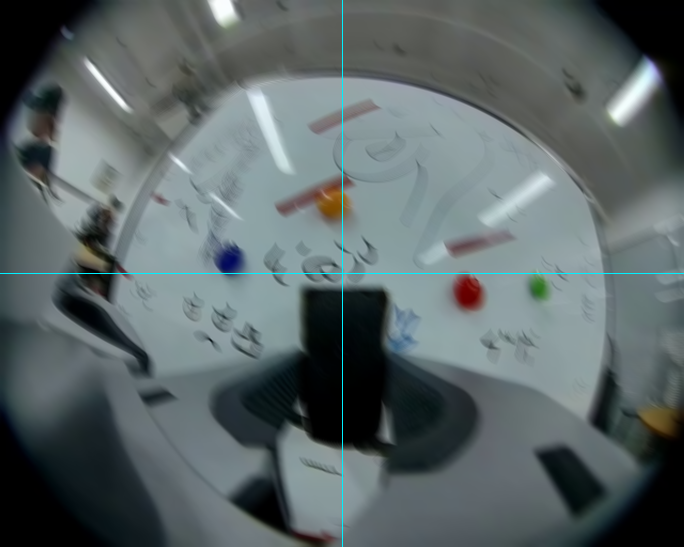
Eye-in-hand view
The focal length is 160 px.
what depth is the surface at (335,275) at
I'd estimate 13.6 cm.
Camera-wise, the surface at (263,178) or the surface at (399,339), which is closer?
The surface at (399,339) is in front.
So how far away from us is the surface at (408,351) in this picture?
Looks like 12.0 cm.
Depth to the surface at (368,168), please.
Maybe 16.0 cm.
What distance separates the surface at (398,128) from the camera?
Its depth is about 17.7 cm.
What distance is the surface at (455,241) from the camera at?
Approximately 13.9 cm.
